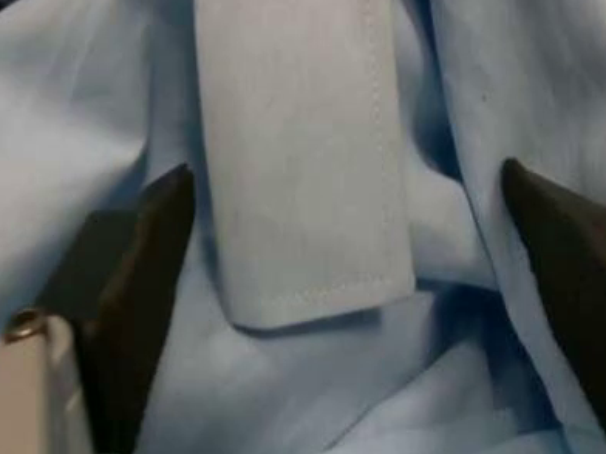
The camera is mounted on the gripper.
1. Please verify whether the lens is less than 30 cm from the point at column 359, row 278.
yep
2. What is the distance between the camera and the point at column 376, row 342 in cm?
14.3 cm
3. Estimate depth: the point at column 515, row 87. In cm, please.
13.5 cm
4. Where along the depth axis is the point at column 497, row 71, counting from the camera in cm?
13.5 cm
